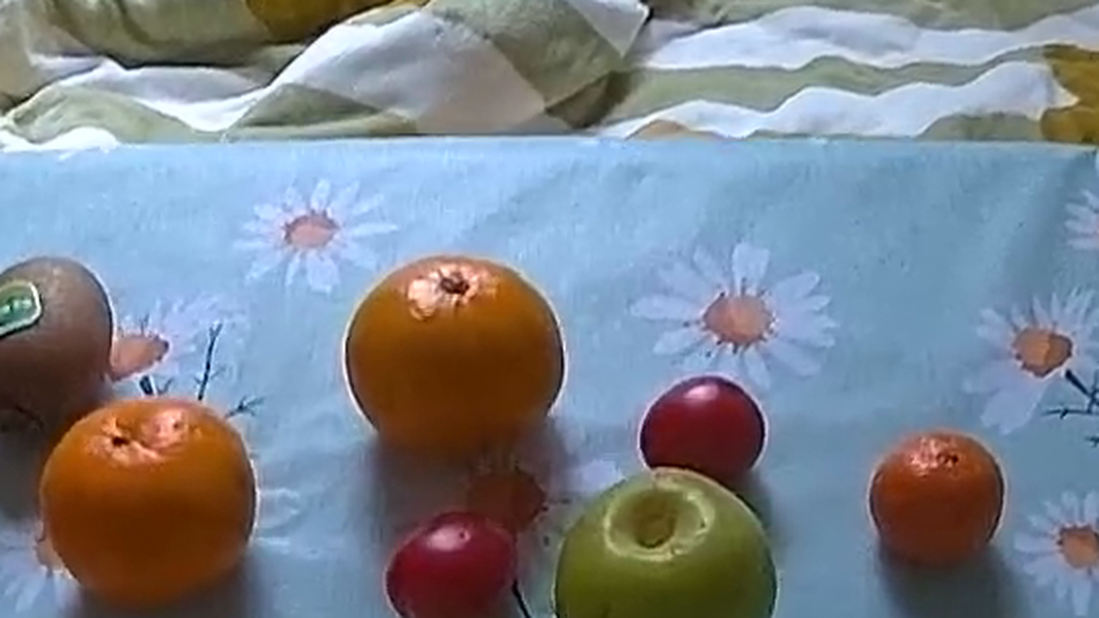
Suppose I rotate this shot 90° counterclockwise to make it portrait. Will the kiwi sit higher or lower in the frame than the red cherry tomato near (703, 426)?
A. lower
B. higher
Answer: A.
Which direction, left or right in the image, do you nudge the kiwi to move it farther from the red cherry tomato near (703, 426)?
A. right
B. left
Answer: B.
